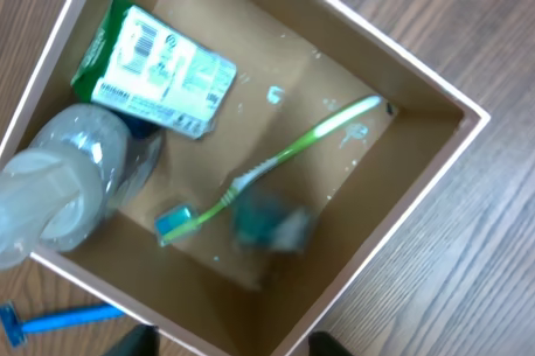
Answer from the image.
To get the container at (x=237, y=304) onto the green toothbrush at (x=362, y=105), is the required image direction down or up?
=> Up.
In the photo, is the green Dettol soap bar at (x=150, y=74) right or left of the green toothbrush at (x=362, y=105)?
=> Left.
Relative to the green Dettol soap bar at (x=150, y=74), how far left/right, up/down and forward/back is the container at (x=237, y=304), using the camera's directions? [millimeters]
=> 50 millimeters right, then 145 millimeters down, then 74 millimeters forward.
